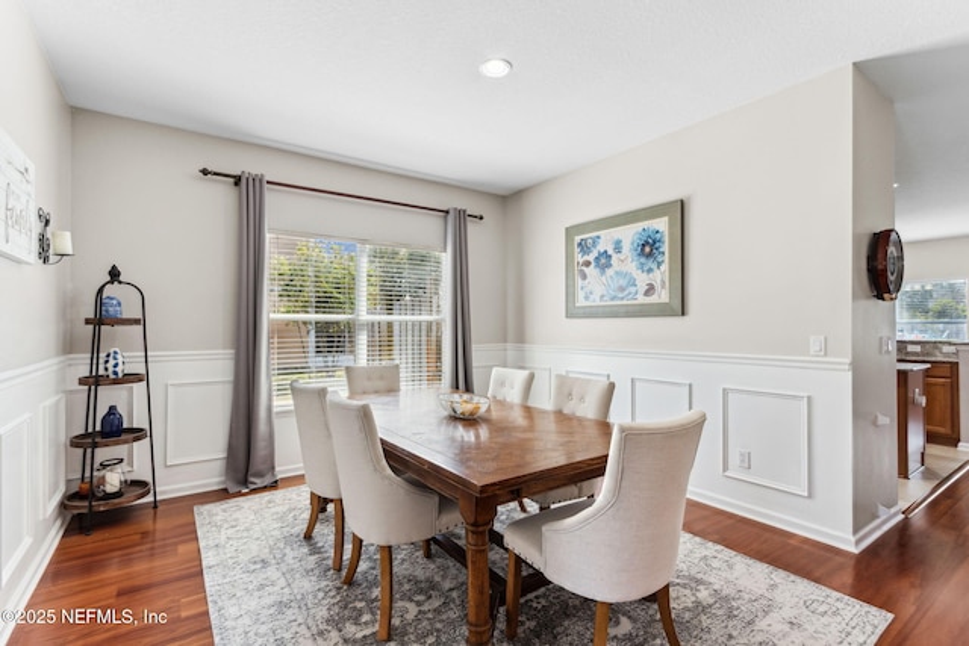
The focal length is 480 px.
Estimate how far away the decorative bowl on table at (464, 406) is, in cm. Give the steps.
Opposite edges: (439, 397), (490, 404)
Physical span ~ 28.4 cm
Span in pixels = sqrt((490 - 439)**2 + (404 - 397)**2) = 51 px
Depth = focal length * physical span / span in pixels = 480 * 28.4 / 51 = 267.3 cm
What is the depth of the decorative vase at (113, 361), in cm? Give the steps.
Opposite edges: (114, 347), (114, 378)
Physical span ~ 19.2 cm
Span in pixels = 378 - 347 = 31 px
Depth = focal length * physical span / span in pixels = 480 * 19.2 / 31 = 297.3 cm
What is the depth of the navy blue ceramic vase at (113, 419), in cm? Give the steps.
Opposite edges: (111, 404), (111, 438)
Physical span ~ 21.0 cm
Span in pixels = 438 - 404 = 34 px
Depth = focal length * physical span / span in pixels = 480 * 21.0 / 34 = 296.5 cm
